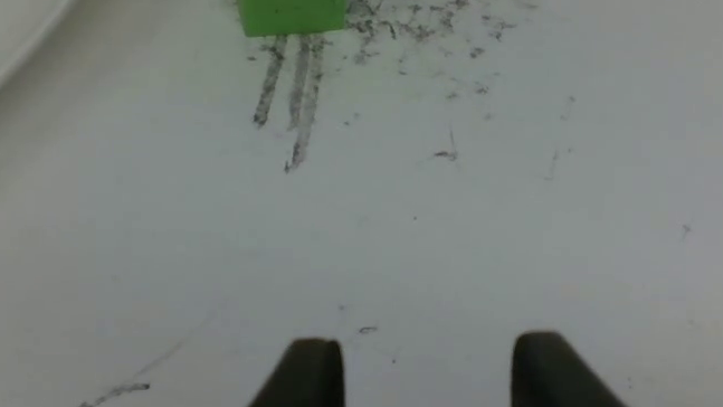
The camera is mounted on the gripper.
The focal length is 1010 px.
(1) Is point (263, 41) farther from the camera than point (646, 285), or is it the other way around?
Solution: point (263, 41)
(2) Can you estimate how far point (662, 59) is from point (263, 41)? (in inches) Digits only.
Solution: 5.4
(3) For this image, determine the depth of point (479, 208). (in inches) Digits only.
Solution: 11.6
(4) What's the camera's distance to point (662, 59)? (in inches) Digits only.
Solution: 13.6
(5) From the camera, how far is point (598, 149)? (in inches) Digits only.
Solution: 12.3
(6) In three-dimensional space, how far apart are point (627, 391) and point (598, 149)? (in inches) Digits only.
Solution: 3.5
